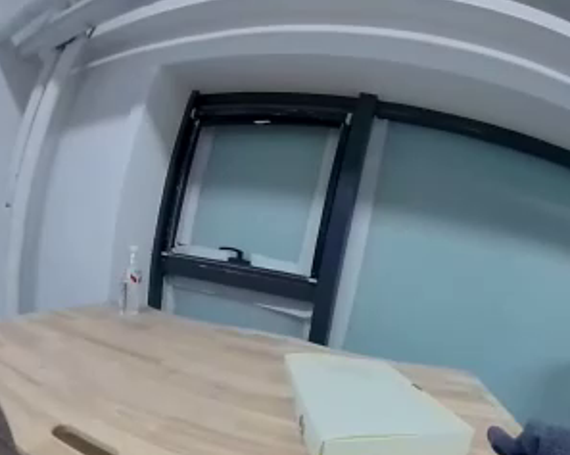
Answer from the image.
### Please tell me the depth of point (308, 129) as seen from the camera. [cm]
approx. 150.2 cm

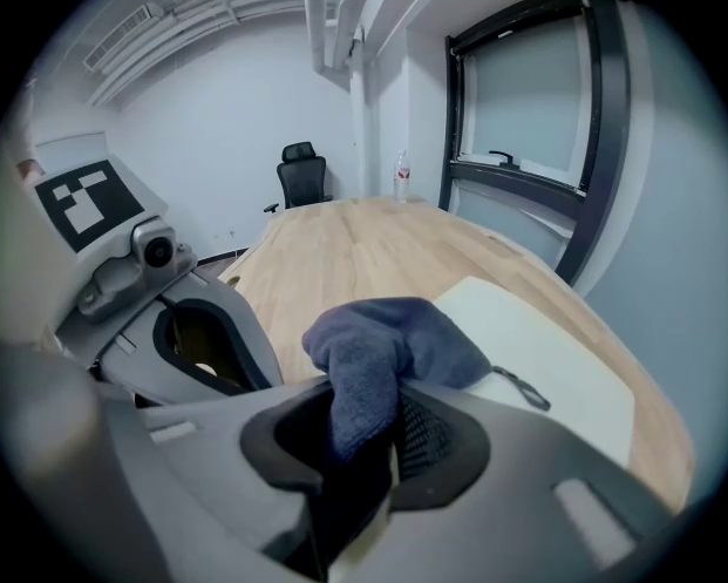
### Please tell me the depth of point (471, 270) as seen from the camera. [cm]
approx. 31.5 cm

